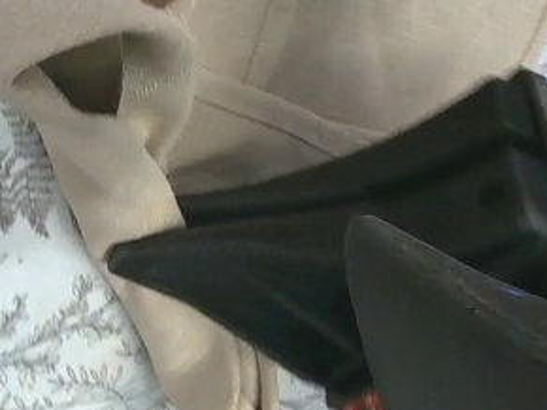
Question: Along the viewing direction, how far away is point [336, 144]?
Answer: 0.28 m.

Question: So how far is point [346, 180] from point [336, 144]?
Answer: 0.06 m.

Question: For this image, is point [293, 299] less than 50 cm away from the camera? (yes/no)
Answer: Yes.

